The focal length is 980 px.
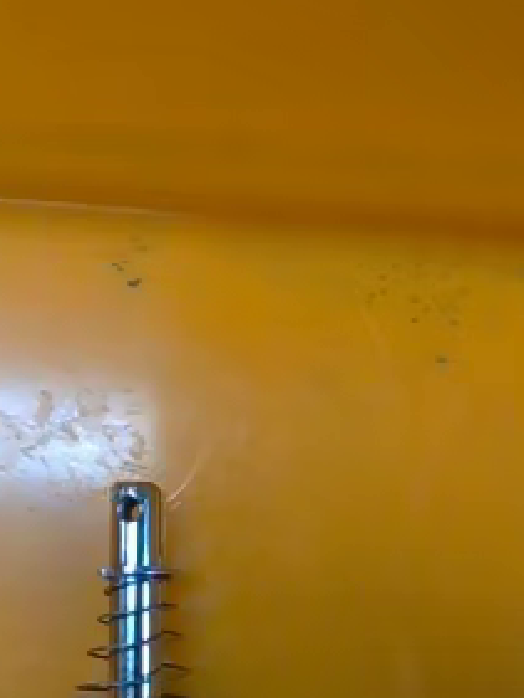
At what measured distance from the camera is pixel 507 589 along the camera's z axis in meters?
0.114

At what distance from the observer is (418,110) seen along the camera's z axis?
99 mm

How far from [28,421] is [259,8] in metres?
0.056

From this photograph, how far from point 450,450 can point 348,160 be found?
0.036 m

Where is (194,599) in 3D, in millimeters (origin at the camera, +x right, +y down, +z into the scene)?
(-8, 29, 112)

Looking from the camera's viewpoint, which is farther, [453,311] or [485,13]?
[453,311]

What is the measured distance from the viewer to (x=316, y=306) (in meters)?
0.122

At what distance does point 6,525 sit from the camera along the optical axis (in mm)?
112

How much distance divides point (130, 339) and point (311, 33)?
1.80 inches

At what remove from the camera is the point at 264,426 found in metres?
0.117

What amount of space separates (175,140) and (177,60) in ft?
0.049

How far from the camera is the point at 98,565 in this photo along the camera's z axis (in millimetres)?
112

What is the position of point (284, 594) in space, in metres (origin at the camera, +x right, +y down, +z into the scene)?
(0.002, 0.028, 0.113)

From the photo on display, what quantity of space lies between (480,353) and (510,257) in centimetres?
1.3

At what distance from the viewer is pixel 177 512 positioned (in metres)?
0.114

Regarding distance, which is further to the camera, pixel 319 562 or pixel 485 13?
pixel 319 562

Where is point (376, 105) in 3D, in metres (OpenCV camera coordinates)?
(0.011, -0.024, 0.098)

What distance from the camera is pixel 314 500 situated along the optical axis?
0.116 meters

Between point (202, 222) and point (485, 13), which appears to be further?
point (202, 222)

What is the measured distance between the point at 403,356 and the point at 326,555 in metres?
0.026

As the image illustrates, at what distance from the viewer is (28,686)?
108 mm
